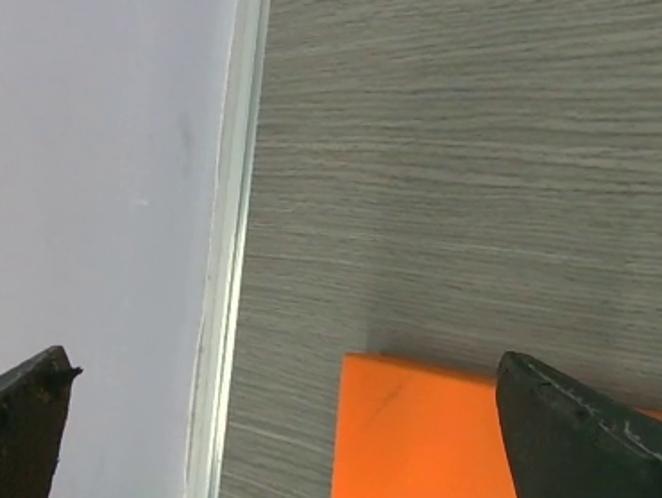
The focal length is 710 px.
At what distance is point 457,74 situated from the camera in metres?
0.27

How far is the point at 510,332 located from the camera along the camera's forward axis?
254mm

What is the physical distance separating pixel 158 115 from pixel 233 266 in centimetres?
9.7

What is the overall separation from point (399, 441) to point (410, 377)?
24 mm

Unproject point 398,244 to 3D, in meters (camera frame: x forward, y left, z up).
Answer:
(0.286, -0.027, 0.002)

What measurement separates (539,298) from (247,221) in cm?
14.8

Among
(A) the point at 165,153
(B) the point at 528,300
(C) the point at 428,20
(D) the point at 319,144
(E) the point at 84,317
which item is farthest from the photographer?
(A) the point at 165,153

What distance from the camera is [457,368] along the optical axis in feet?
0.87

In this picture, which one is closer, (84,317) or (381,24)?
(381,24)

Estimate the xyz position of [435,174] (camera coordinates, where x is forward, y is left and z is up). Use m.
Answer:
(0.278, -0.041, 0.029)

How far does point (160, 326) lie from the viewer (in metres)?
0.40

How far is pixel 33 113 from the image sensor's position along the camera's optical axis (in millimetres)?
331

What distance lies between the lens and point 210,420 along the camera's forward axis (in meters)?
0.37

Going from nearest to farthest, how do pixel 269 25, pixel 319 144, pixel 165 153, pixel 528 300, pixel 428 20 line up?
pixel 528 300 < pixel 428 20 < pixel 319 144 < pixel 269 25 < pixel 165 153

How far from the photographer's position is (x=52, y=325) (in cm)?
35.0

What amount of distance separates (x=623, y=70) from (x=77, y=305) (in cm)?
27.4

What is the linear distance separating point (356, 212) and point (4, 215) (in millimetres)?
167

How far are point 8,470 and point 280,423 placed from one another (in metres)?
0.21

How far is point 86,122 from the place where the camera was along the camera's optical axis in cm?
35.4

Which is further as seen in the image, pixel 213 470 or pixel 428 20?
pixel 213 470

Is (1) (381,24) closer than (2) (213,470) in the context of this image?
Yes

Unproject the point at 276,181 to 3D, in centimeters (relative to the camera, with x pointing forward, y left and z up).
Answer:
(33.0, 2.6, 3.1)

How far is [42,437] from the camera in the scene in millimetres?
129
